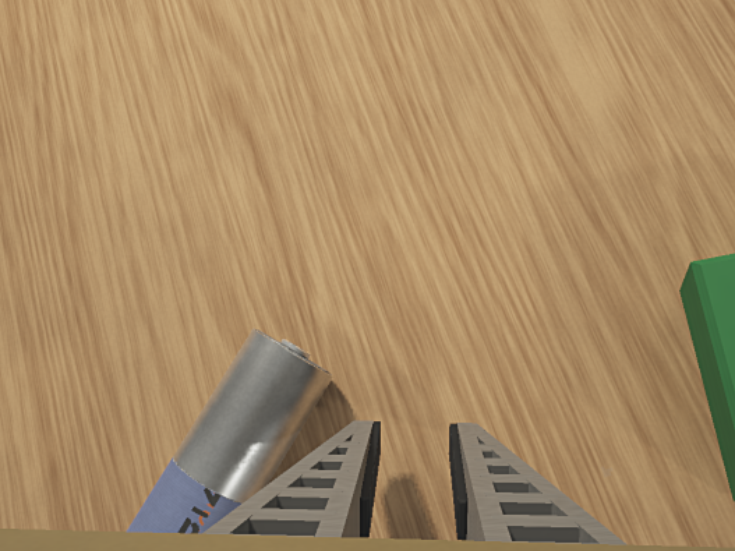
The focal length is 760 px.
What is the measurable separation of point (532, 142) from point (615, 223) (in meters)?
0.029

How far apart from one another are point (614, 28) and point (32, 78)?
0.548 feet

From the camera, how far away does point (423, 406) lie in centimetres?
16.9

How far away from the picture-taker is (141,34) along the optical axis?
22.5 centimetres

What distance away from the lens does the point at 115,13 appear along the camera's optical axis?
23.1 cm

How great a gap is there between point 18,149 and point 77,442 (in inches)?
3.54

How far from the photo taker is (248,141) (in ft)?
0.668

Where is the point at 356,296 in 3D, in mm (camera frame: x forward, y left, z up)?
(182, 3, -5)

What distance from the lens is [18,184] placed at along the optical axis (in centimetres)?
22.1

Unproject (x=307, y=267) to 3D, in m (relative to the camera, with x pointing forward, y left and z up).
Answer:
(0.188, 0.015, 0.002)

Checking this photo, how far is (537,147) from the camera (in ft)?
0.591

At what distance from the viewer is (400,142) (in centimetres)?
19.1

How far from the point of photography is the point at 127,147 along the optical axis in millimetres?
214

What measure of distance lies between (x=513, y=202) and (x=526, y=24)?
4.8 centimetres
